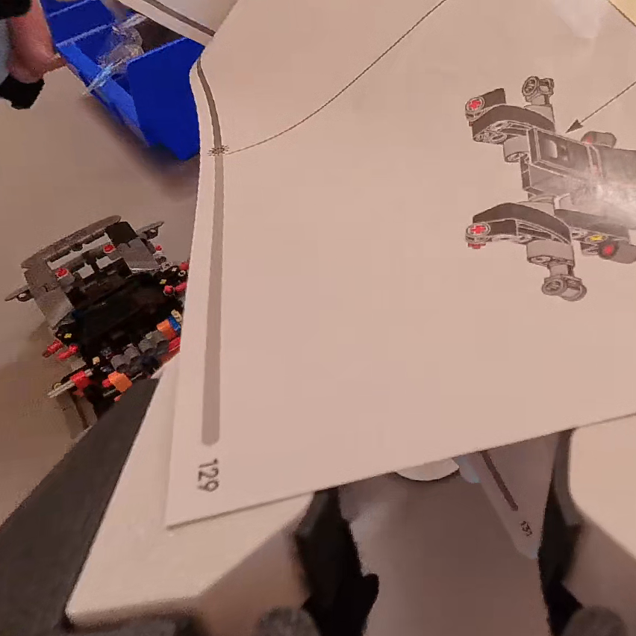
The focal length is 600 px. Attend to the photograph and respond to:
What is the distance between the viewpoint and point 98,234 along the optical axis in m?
0.456

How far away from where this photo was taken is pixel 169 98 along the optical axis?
528mm

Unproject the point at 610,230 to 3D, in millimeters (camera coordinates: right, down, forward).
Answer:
(52, -16, 96)

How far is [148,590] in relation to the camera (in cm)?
6.8

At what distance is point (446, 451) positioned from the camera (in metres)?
0.075

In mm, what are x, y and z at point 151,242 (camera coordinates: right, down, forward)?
(-113, -57, 473)

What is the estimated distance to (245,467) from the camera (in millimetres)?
80

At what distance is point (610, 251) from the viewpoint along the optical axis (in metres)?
0.094

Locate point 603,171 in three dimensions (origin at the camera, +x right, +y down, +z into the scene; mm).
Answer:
(54, -28, 103)

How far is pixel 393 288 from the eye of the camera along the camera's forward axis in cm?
10.1

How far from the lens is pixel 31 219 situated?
57.4 centimetres

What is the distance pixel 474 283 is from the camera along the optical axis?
9.7 cm
